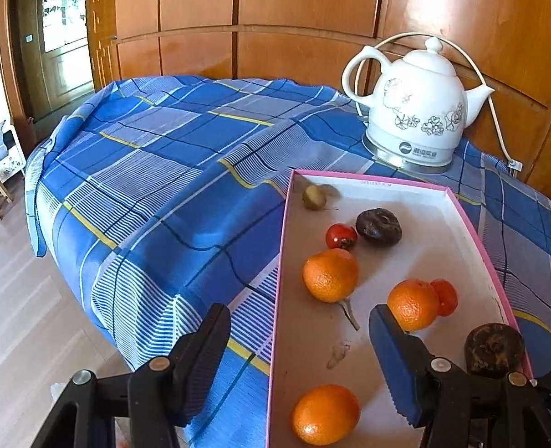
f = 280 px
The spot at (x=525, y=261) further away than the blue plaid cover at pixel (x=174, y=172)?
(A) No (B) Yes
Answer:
A
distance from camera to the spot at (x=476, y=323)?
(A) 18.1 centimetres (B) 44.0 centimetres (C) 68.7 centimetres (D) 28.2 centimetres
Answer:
A
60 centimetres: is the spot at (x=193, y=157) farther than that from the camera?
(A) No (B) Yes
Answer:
A
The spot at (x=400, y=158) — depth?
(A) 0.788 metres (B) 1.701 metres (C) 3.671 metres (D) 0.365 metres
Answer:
D
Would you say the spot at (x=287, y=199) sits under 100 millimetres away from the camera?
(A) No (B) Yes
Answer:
A
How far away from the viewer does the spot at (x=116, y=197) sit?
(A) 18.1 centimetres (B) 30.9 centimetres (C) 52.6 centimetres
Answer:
B
